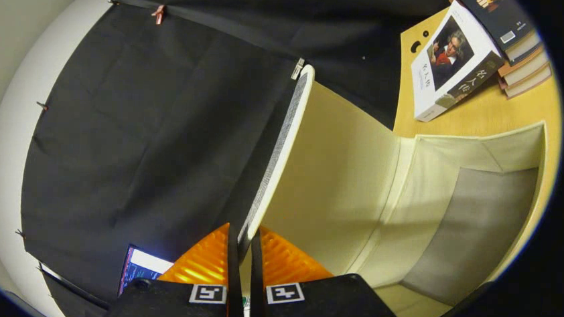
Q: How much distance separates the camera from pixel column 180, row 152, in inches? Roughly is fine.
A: 30
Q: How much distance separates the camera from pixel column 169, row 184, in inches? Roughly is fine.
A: 30
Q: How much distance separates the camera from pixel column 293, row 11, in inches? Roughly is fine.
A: 25
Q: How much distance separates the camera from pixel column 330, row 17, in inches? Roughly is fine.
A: 24
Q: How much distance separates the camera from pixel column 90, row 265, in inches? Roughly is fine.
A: 24
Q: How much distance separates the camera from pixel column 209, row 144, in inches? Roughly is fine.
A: 31
